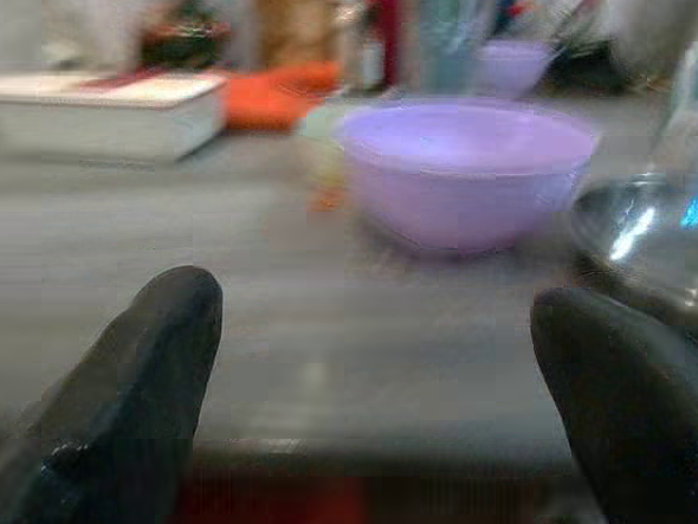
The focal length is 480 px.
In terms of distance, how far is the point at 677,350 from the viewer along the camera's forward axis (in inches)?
2.68

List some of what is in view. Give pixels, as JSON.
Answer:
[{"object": "lilac bowl", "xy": [463, 167]}]

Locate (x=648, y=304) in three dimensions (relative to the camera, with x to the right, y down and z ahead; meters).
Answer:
(0.128, 0.018, 0.202)

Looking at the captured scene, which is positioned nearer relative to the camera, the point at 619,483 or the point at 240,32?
the point at 619,483

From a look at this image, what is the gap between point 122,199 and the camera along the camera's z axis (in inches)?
13.13

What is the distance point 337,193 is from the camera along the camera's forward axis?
0.339 m

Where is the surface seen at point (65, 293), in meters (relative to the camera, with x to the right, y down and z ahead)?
(-0.138, 0.016, 0.232)

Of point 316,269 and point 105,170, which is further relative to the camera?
point 105,170

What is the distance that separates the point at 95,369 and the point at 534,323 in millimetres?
82

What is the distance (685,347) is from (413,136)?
0.259m

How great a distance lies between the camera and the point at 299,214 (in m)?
0.310

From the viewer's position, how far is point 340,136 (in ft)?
0.841

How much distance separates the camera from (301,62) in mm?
644

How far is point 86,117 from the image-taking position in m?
0.392

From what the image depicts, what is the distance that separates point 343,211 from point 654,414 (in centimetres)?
26.0

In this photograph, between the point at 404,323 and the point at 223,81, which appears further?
the point at 223,81

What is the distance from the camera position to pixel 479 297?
0.230 meters
